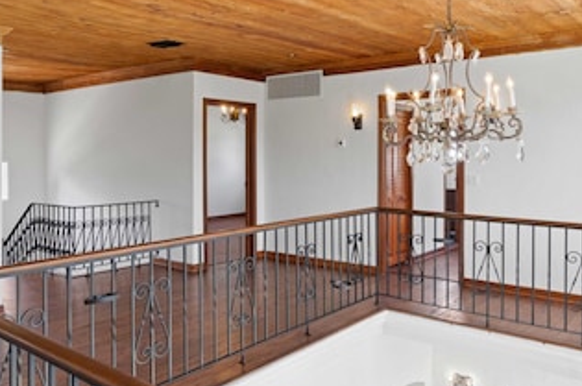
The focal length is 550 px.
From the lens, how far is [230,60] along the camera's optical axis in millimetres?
6432

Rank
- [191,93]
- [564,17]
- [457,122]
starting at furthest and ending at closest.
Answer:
1. [191,93]
2. [564,17]
3. [457,122]

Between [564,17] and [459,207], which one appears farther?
[459,207]

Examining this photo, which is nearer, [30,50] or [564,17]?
[564,17]

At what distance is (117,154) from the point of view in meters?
7.47

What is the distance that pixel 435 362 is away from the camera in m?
5.87

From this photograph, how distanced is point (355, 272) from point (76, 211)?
4043 millimetres

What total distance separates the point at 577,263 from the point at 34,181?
24.2 ft

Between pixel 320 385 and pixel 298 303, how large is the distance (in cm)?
85

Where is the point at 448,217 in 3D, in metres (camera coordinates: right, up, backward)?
(1.37, -0.20, -4.76)

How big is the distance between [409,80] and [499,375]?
3218 millimetres

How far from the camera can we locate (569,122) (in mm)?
5154

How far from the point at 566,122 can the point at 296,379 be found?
345 cm

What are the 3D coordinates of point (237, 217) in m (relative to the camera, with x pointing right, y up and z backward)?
(-1.21, -0.52, -12.76)

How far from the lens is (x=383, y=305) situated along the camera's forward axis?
5.17m

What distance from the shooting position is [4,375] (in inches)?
144

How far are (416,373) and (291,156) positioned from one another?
3106 millimetres

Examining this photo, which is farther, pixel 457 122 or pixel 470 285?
pixel 470 285

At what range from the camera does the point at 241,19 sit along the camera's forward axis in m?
4.53

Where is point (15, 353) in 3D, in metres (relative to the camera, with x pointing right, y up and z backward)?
(-0.86, -0.50, -1.81)

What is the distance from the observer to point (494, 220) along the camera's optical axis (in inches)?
177

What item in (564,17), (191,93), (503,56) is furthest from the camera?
(191,93)

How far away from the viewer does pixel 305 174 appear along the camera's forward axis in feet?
23.5
